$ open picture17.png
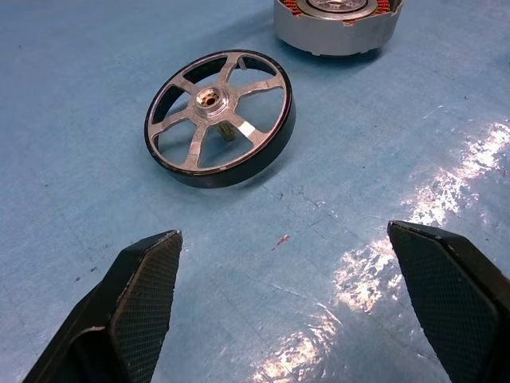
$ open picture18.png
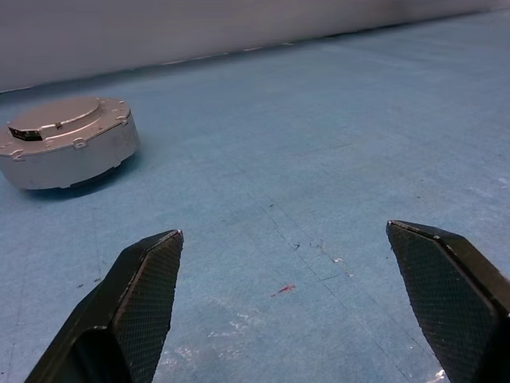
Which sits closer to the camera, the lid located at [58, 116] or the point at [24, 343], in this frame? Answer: The point at [24, 343]
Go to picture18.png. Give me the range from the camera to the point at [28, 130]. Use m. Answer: 0.229m
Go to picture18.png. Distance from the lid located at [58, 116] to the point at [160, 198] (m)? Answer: 0.105m
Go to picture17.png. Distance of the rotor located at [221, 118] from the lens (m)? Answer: 0.149m
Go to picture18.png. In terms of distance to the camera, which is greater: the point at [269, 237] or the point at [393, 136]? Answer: The point at [393, 136]
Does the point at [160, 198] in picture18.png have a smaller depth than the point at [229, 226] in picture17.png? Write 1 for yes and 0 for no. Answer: 0
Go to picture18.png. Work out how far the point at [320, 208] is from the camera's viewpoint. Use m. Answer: 0.224m
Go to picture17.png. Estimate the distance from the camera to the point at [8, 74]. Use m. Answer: 0.212m
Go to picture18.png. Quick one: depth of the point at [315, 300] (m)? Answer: 0.167m
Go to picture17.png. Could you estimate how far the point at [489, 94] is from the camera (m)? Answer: 0.184m
